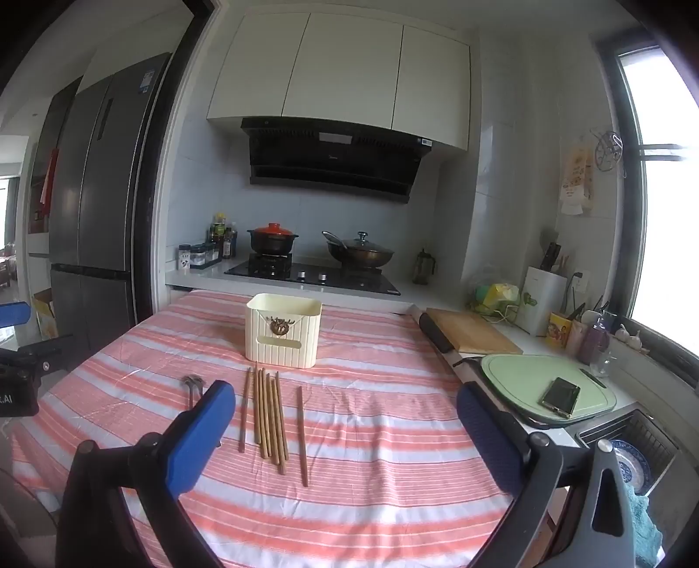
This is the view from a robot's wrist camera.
<question>Which edge of the photo, left or right, is the phone farther from?</question>
<answer>left</answer>
<question>Would turning the camera left reduce the error in centring the phone?</question>
<answer>no</answer>
